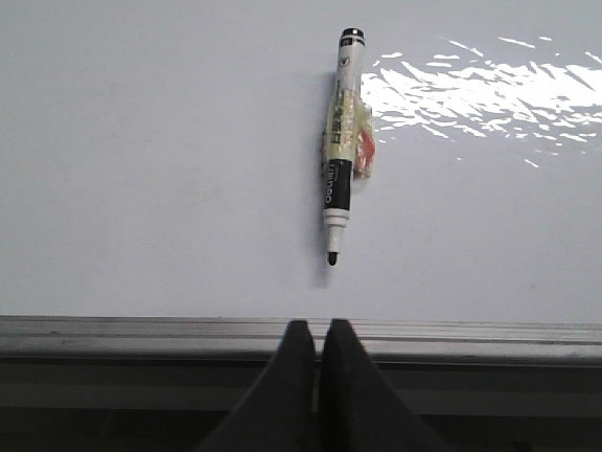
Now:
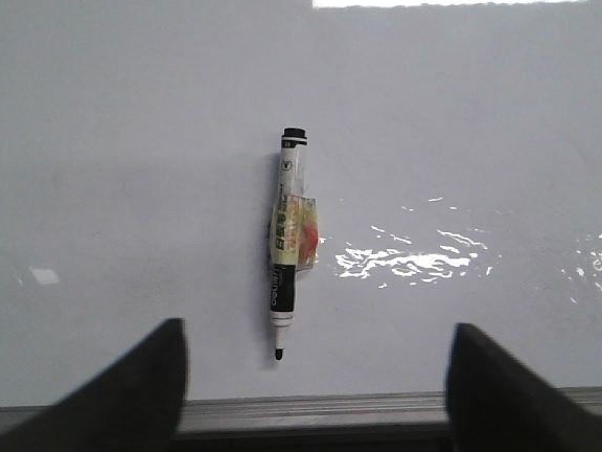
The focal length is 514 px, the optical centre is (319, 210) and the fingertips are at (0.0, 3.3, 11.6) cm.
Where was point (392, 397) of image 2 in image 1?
[463, 325]
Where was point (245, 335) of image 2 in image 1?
[294, 249]
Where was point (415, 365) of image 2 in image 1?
[488, 290]
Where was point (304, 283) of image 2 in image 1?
[361, 196]
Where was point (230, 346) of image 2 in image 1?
[278, 260]
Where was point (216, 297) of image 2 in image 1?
[265, 208]
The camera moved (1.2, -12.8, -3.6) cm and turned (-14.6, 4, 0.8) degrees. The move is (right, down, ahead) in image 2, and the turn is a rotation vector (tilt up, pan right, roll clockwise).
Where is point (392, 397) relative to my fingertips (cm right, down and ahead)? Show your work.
In image 1: (463, 325)
Lens distortion: small
Without the rotation = (463, 325) rotated by (14.6, -4, -0.8) degrees = (423, 190)
Disparity in y = 190 - 397 = -207 px
Pixels from centre = 190 - 210 = -20 px
Depth = (focal length · move down - pixels from centre · move ahead) / disparity = (514 · (-12.8) - (-20) · (-3.6)) / (-207) = (-6579.2 - 72) / (-207) = -6651.2 / (-207) = 32.1 cm
Right of the camera = (x - centre x) · depth / focal length = (392 - 319) · 32.1 / 514 = 4.6 cm
Down from the camera = (y - centre y) · depth / focal length = (397 - 210) · 32.1 / 514 = 11.7 cm
Offset = (right, down, depth) - fingertips = (4.6, 11.7, 32.1) - (0.0, 3.3, 11.6) = (4.6, 8.4, 20.5) cm
Is that point where the fingertips would close? no
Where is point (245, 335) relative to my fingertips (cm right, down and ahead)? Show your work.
In image 1: (294, 249)
Lens distortion: small
Without the rotation = (294, 249) rotated by (14.6, -4, -0.8) degrees = (257, 117)
Disparity in y = 117 - 335 = -218 px
Pixels from centre = 117 - 210 = -93 px
Depth = (focal length · move down - pixels from centre · move ahead) / disparity = (514 · (-12.8) - (-93) · (-3.6)) / (-218) = (-6579.2 - 334.8) / (-218) = -6914 / (-218) = 31.7 cm
Right of the camera = (x - centre x) · depth / focal length = (245 - 319) · 31.7 / 514 = -4.6 cm
Down from the camera = (y - centre y) · depth / focal length = (335 - 210) · 31.7 / 514 = 7.7 cm
Offset = (right, down, depth) - fingertips = (-4.6, 7.7, 31.7) - (0.0, 3.3, 11.6) = (-4.6, 4.4, 20.1) cm
Is that point where the fingertips would close? no
